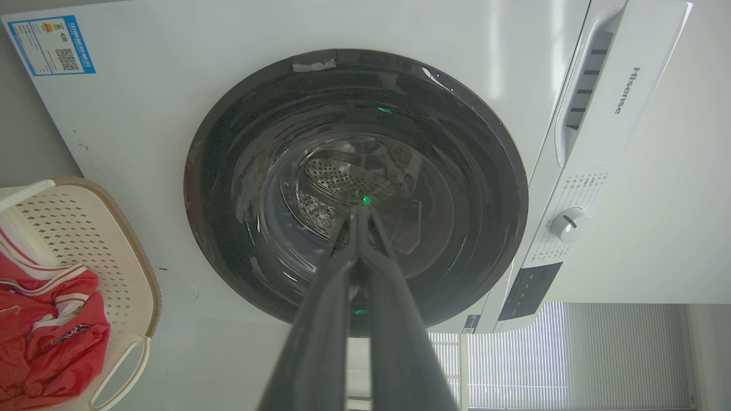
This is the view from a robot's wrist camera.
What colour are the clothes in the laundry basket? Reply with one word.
Red
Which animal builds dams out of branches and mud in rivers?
The beaver
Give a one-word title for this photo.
Laundry
Depth reading at the basket near (85, 228)? (Unit: m)
0.406
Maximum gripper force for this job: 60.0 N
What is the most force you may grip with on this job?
60.0 N
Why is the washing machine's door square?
It isn't square; it's round.
Which is farther out, point (418, 220) or point (178, 41)?
point (418, 220)
